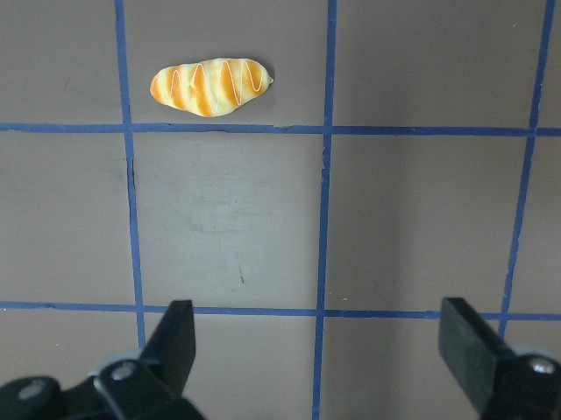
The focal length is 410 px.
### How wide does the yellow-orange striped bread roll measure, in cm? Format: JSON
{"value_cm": 5.8}

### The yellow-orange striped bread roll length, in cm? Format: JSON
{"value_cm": 13.4}

